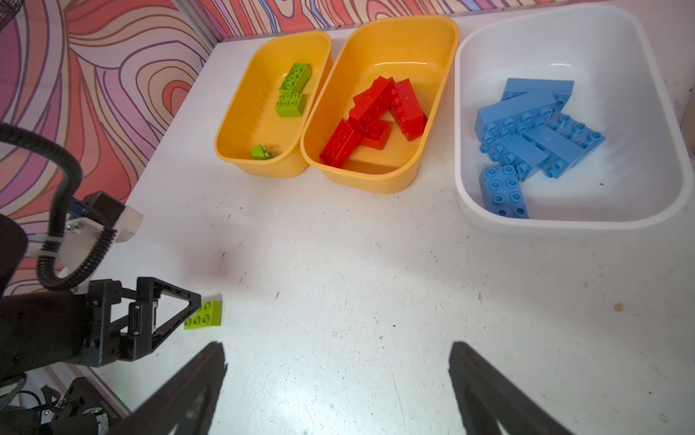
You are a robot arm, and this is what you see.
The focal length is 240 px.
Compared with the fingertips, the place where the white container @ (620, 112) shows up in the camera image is higher.
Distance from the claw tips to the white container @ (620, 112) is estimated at 36.9cm.
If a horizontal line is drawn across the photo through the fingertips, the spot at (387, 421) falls below it.
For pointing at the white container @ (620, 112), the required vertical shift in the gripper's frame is up.
